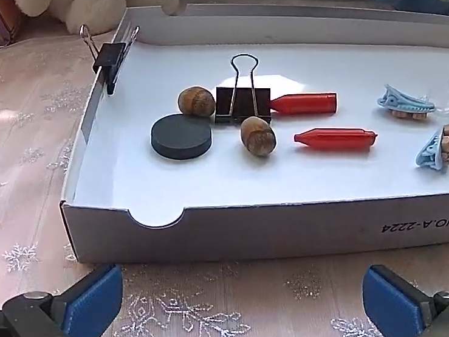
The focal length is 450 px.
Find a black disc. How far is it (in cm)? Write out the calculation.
Location: (178, 135)
Edges: (150, 137), (211, 137)
Apparent size = 211 - 150 = 61 px
Real size ≈ 3.3 cm
Depth = focal length × real size / apparent size = 450 × 3.3 / 61 = 24.3 cm
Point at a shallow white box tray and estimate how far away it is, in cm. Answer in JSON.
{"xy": [310, 47], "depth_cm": 36.0}
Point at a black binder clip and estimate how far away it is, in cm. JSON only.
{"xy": [107, 58], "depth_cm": 26.0}
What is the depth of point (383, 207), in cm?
17.5
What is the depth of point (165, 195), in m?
0.22
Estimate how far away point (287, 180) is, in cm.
23.1
